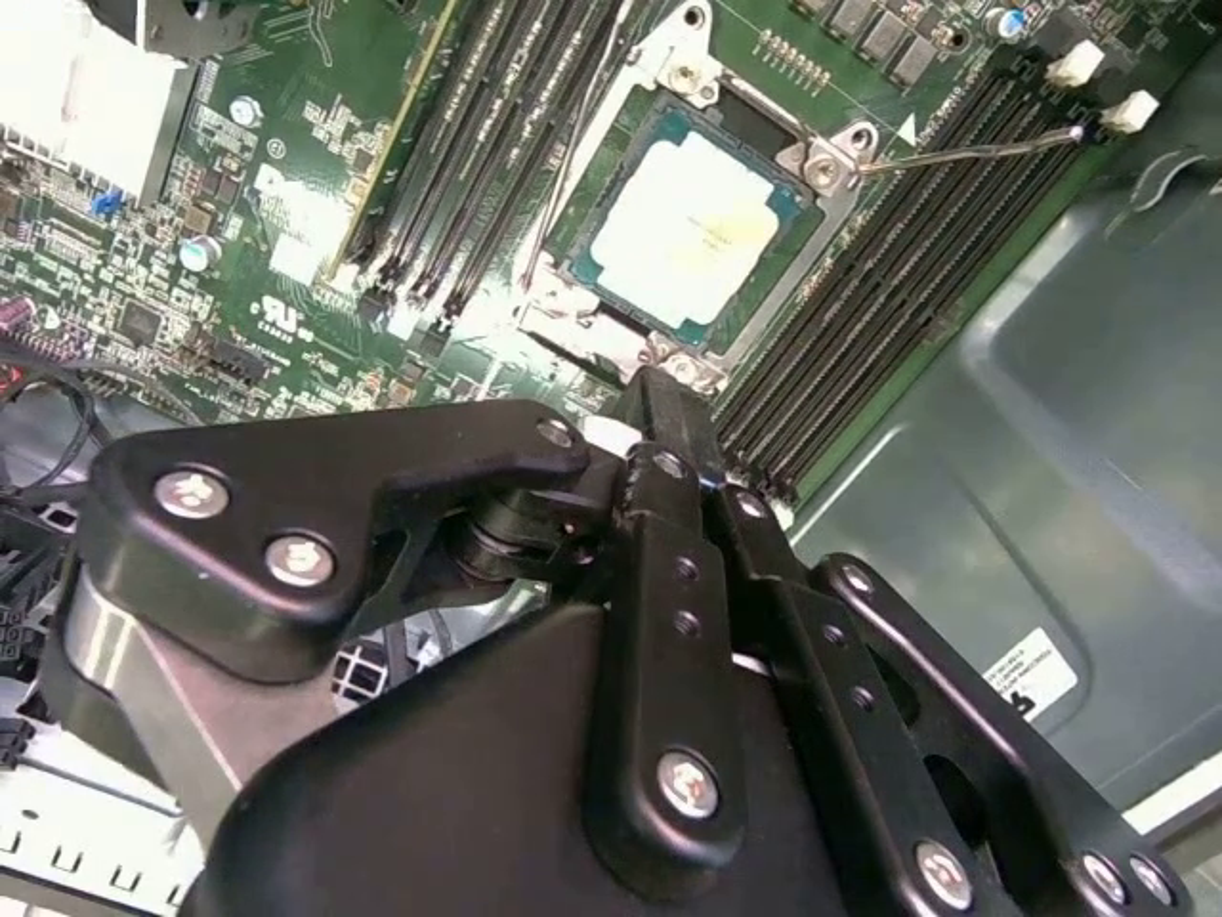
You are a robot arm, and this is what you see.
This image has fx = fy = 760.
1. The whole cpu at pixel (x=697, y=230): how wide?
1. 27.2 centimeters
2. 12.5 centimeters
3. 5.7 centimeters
3.
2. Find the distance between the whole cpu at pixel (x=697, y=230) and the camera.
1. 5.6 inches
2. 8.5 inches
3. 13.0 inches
2.
